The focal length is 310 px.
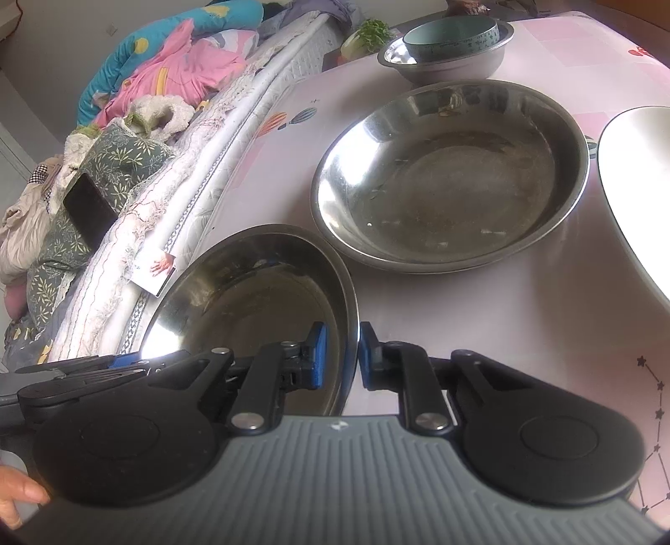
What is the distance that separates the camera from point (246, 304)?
0.203 m

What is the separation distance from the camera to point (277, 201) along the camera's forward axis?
1.028ft

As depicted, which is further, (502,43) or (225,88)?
(225,88)

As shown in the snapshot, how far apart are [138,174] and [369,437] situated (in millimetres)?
564

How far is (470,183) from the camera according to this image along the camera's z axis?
0.208 meters

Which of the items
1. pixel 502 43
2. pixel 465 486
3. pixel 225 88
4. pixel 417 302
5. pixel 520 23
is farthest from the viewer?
pixel 225 88

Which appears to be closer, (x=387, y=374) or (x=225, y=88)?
(x=387, y=374)

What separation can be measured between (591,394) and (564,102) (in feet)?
0.836

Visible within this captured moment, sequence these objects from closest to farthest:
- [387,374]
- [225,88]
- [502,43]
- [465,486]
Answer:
[465,486], [387,374], [502,43], [225,88]

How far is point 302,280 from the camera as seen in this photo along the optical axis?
0.622 ft

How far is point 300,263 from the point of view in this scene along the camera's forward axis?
0.190 metres

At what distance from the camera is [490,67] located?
262 millimetres

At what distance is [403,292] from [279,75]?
2.673 feet

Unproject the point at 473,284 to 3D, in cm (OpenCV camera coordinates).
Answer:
(7.6, 1.6, 16.8)

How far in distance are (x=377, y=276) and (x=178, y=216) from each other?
0.374 metres

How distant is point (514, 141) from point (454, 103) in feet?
0.213

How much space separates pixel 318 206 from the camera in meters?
0.206

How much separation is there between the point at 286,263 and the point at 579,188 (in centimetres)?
18.1

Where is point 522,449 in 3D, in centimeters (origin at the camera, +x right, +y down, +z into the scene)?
(3.4, 3.6, 4.3)

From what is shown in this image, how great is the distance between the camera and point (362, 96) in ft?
1.232

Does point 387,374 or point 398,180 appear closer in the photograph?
point 387,374

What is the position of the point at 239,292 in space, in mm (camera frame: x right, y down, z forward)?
(-70, 25, 211)

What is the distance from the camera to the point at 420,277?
18.8 cm
